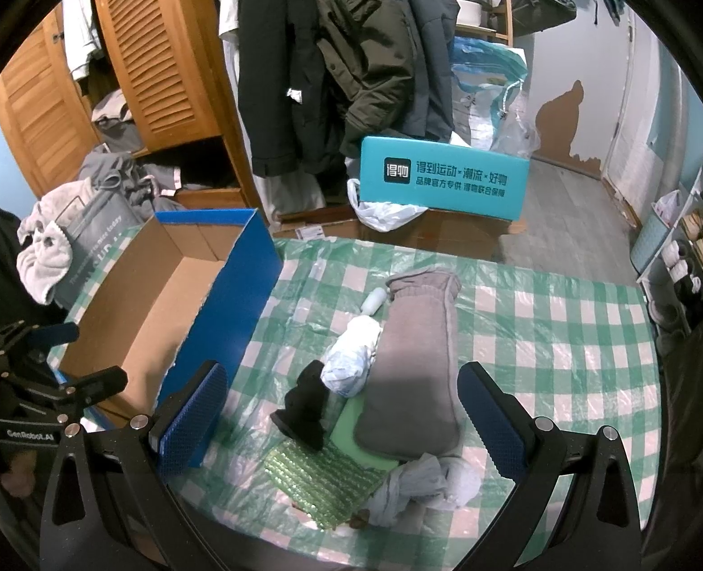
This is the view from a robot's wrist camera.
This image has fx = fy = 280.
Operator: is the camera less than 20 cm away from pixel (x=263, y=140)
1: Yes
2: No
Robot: 2
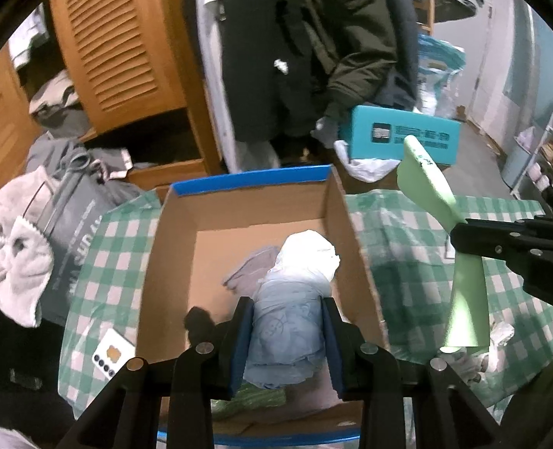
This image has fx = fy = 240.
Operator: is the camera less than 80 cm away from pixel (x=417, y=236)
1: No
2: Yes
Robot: 2
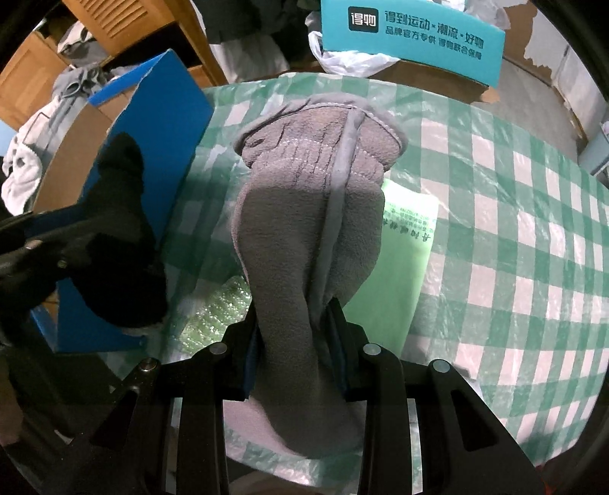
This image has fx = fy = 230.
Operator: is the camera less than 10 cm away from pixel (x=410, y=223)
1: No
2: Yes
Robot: 1
